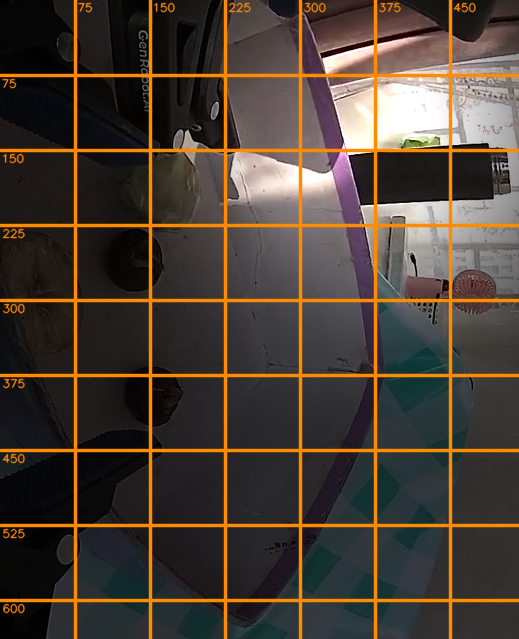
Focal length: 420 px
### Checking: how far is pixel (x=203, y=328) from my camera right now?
roughly 336 millimeters

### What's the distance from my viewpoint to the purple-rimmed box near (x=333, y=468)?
roughly 296 millimeters

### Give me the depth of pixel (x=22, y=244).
roughly 177 millimeters

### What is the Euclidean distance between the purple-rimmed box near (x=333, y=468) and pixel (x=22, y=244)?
roughly 251 millimeters

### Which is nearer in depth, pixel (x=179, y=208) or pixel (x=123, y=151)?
pixel (x=123, y=151)

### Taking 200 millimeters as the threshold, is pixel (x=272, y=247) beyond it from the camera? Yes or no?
yes

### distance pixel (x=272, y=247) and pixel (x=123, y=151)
roughly 260 millimeters

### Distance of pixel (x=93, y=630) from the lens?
roughly 229 millimeters

